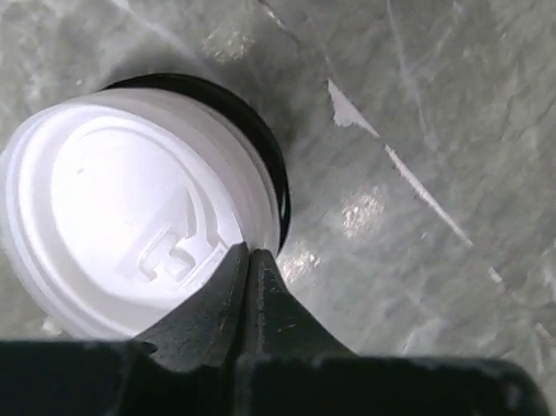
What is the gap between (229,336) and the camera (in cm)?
8.2

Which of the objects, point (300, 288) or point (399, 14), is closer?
point (399, 14)

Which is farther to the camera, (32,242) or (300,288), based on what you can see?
(300,288)

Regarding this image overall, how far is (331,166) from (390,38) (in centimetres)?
5.7

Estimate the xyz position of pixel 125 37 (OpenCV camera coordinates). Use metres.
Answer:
(-0.061, -0.068, 0.196)

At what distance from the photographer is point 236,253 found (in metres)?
0.135

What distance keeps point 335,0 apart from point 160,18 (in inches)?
2.70

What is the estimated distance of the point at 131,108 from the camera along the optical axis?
157mm

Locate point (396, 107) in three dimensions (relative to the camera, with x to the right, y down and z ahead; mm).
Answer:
(49, -42, 204)

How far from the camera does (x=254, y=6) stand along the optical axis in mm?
191

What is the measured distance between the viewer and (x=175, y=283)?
0.563 ft

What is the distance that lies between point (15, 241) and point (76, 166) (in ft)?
0.109

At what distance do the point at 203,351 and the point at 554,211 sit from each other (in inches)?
7.82

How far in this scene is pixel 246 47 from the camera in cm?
19.6

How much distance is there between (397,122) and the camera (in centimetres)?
20.7

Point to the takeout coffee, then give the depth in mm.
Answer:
(125, 216), 165 mm

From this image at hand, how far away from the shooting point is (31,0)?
0.626 ft

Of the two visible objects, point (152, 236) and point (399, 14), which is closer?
point (152, 236)
